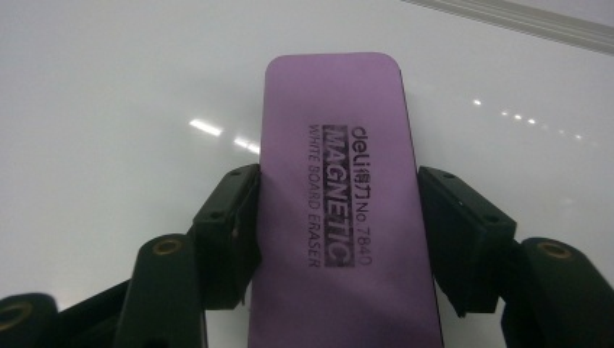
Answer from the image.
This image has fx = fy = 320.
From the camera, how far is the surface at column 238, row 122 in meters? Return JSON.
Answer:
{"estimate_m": 0.144}
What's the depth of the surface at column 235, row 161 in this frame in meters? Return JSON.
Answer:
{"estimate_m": 0.136}
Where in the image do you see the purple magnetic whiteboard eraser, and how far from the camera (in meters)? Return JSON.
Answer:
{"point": [341, 180], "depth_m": 0.088}
